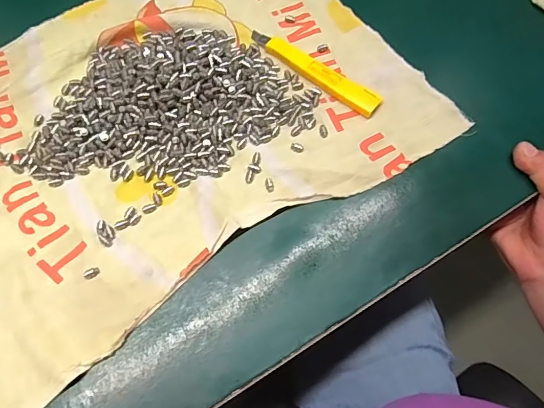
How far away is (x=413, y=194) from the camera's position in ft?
1.062

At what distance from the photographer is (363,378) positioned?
43.4cm

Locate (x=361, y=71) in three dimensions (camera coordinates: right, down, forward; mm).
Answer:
(81, -121, 369)

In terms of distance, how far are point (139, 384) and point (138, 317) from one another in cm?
4.1

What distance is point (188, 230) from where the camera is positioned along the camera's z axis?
30.5 centimetres

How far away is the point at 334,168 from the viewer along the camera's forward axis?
0.327 meters

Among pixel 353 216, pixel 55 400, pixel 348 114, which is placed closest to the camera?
pixel 55 400

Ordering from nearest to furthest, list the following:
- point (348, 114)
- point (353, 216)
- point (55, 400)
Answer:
1. point (55, 400)
2. point (353, 216)
3. point (348, 114)

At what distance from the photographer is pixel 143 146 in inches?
12.76

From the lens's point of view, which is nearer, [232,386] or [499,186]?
[232,386]

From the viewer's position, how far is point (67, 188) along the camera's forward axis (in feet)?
1.018

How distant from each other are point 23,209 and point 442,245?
0.316 m

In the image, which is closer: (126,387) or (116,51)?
(126,387)

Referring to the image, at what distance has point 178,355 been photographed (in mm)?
272

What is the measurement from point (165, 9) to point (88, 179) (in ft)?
0.631

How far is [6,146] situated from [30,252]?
3.76 inches

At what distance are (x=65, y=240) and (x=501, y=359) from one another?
0.444 metres

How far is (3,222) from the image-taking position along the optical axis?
0.974 feet

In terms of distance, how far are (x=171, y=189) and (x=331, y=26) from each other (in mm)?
222

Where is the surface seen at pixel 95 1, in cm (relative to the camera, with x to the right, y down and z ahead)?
(-17.3, -19.9, 38.1)

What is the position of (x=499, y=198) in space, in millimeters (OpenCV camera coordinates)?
(177, -5, 327)

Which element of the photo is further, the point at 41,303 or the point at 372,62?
the point at 372,62

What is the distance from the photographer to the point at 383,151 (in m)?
0.335
